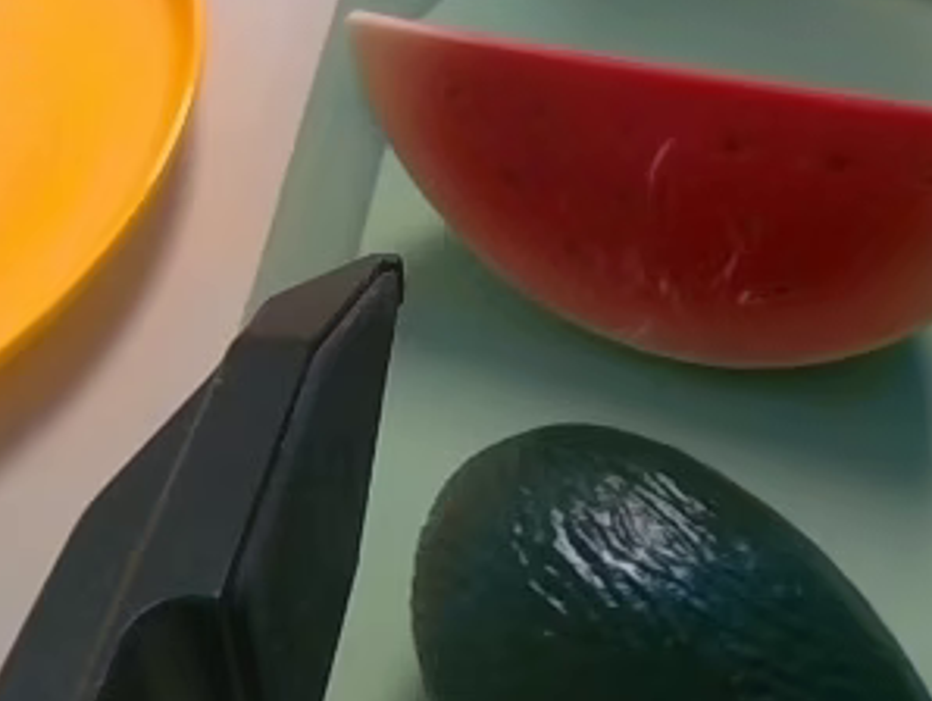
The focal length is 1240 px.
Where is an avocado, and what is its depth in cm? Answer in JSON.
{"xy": [648, 655], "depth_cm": 15.5}
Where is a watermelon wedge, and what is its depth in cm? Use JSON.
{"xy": [702, 217], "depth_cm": 20.3}
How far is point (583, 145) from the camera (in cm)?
20.5
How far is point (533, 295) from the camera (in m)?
0.23
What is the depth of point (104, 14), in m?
0.30
